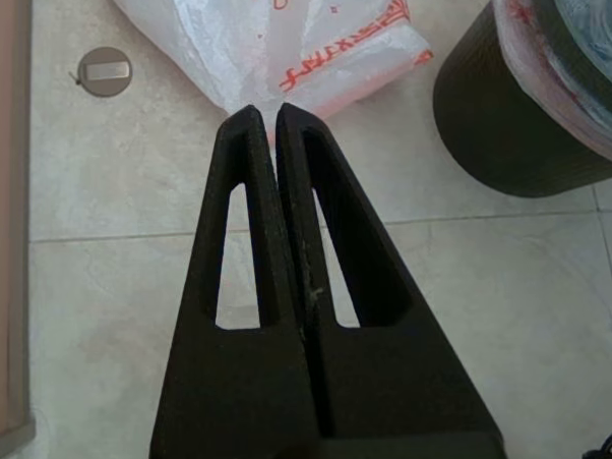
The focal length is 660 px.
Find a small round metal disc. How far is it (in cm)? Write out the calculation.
Pixel: (105, 75)
Endpoints: (78, 71), (131, 71)
Apparent span = 131 - 78 = 53 px
True span: about 5.8 cm
Distance = focal length * true span / apparent span = 660 * 5.8 / 53 = 72.2 cm
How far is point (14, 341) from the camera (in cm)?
58.5
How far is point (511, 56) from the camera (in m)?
0.494
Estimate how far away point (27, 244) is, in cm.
65.3
